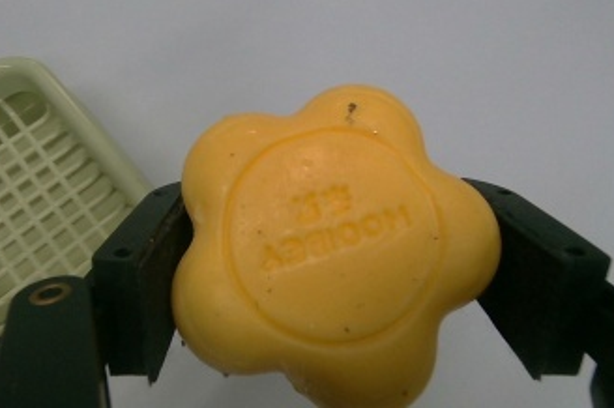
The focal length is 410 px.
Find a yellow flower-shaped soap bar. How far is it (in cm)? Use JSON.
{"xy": [345, 247], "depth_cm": 6.4}
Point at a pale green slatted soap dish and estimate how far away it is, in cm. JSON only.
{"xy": [15, 186], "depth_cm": 16.7}
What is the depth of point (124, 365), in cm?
6.8
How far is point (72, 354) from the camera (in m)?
0.053
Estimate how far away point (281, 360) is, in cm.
6.3
